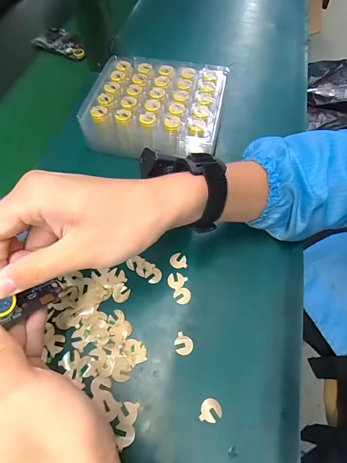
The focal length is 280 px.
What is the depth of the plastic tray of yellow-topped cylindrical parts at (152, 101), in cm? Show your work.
Opposite edges: (77, 112), (221, 111)
Actual span ≈ 19.3 cm
Span in the image = √((221 - 77)² + (112 - 111)²) = 144 px
Distance = focal length · actual span / span in the image = 280 · 19.3 / 144 = 37.5 cm
